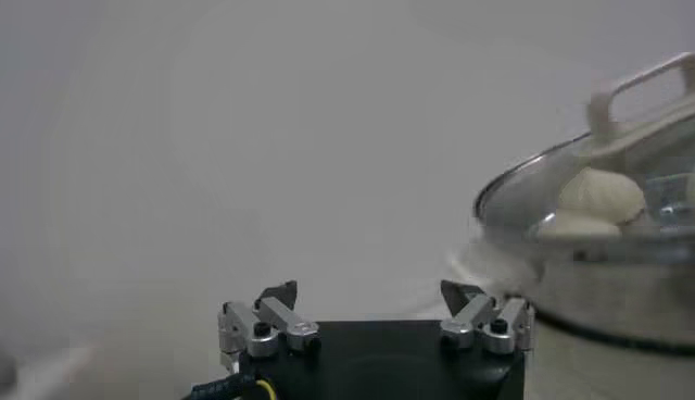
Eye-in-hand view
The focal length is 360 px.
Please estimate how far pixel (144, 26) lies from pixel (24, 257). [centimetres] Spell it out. Forty-two centimetres
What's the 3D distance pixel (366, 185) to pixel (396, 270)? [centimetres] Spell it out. Sixteen centimetres
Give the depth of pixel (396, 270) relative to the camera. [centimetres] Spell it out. Sixty-two centimetres
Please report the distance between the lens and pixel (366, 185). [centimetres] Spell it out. Sixty centimetres
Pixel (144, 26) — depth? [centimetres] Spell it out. Fifty-five centimetres
